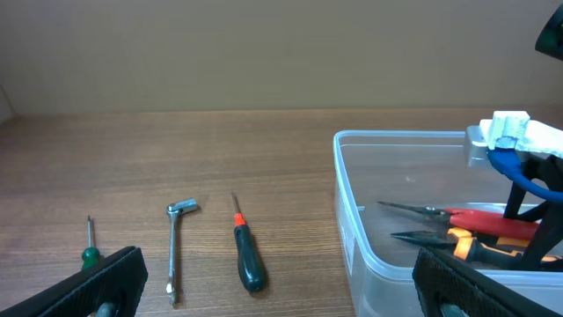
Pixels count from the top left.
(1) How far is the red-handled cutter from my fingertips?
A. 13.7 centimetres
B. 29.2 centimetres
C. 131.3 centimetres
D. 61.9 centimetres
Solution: B.
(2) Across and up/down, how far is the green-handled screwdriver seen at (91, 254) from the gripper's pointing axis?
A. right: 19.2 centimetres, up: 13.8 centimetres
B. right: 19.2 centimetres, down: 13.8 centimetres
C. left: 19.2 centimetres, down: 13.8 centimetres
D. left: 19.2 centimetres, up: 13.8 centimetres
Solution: C.
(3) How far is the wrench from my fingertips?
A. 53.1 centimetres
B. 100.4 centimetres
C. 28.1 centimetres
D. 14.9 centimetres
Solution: C.
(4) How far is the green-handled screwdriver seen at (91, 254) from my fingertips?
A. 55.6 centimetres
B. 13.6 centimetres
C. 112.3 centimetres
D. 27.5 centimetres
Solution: D.
